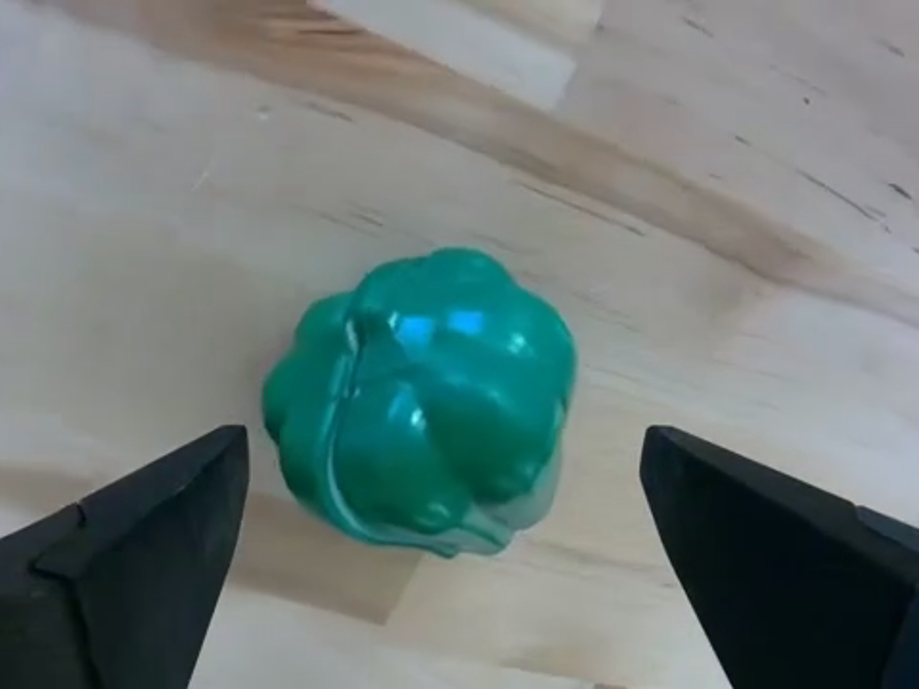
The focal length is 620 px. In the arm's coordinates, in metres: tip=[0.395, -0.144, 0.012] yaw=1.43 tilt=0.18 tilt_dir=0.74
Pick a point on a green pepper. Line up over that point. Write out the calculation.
Green pepper: pixel (422, 400)
Where the gripper would land: (460, 458)
Gap right in the image ≈ -0.009 m
Gap up in the image ≈ 0.021 m
Image right, in the arm's axes = (cos(yaw), sin(yaw)) = (cos(1.43), sin(1.43)) = (0.140, 0.990)
Image up, in the arm's axes = (-sin(yaw), cos(yaw)) = (-0.990, 0.140)
Move = gap right × image right + gap up × image up = -0.009 × (0.140, 0.990) + 0.021 × (-0.990, 0.140) = (-0.022, -0.006) m
Target = tip + move = (0.395, -0.144) + (-0.022, -0.006) = (0.373, -0.150) m
Length of the move = √((-0.022)² + (-0.006)²) = 0.023 m
Already lined up (within 0.02 m)? 0.023 ≥ 0.02, so no
